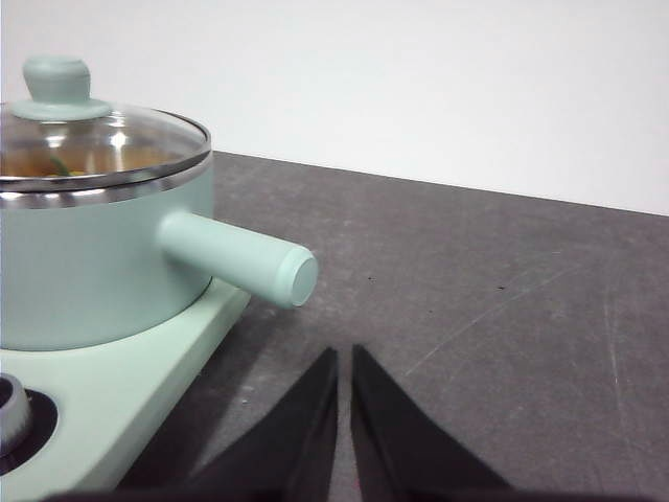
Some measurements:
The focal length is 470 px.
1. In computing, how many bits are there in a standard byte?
Eight bits.
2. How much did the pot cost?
The photo cannot show its price.
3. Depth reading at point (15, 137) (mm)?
235
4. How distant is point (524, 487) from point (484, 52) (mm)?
561
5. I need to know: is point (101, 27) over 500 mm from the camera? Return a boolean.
True
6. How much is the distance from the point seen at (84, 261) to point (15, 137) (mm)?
73
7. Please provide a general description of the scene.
A pale green pot with a transparent lid rests on a matching pale base with a knob at the left of a dark surface. A plain white background is visible behind the surface, and two dark gripper fingers extend into view from the bottom. The rest of the surface is largely empty.
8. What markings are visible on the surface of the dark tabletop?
The dark tabletop bears thin, pale scratch-like lines and a few small specks.
